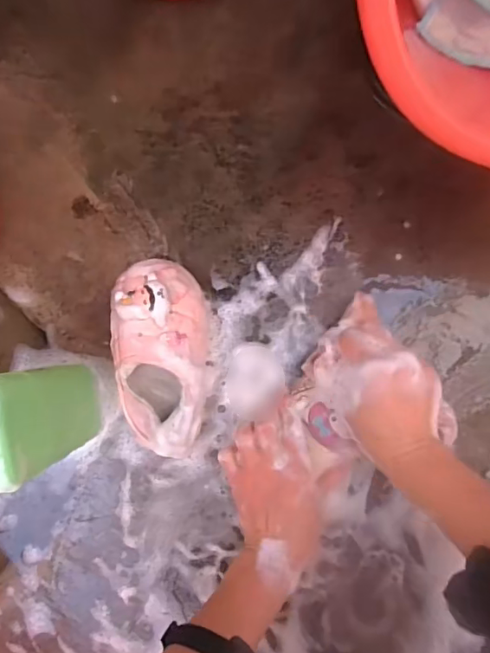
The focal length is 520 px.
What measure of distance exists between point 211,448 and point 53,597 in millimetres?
247

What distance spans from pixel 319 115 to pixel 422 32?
14.0cm

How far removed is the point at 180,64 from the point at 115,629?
1.992 feet

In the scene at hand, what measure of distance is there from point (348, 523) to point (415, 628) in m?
0.117

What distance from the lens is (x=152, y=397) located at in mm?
537

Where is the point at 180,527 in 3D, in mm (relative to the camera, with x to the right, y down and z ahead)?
(-71, 215, 535)

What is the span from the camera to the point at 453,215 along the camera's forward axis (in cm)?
55.6

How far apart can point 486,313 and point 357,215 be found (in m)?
0.156

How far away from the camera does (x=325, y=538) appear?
53.6cm

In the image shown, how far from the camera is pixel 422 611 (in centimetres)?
52.5

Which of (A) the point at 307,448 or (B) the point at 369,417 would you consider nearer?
(B) the point at 369,417

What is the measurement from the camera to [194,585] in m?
0.528

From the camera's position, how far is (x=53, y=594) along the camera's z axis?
1.750ft

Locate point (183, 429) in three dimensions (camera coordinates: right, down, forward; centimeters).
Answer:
(-6.3, 10.1, 49.4)

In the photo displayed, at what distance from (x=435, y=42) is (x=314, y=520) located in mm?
411

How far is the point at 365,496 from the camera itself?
53.4 cm

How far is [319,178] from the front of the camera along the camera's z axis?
22.08 inches

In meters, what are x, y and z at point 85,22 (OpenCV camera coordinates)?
(-0.176, -0.326, 0.560)

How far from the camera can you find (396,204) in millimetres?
558

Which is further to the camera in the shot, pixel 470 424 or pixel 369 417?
pixel 470 424
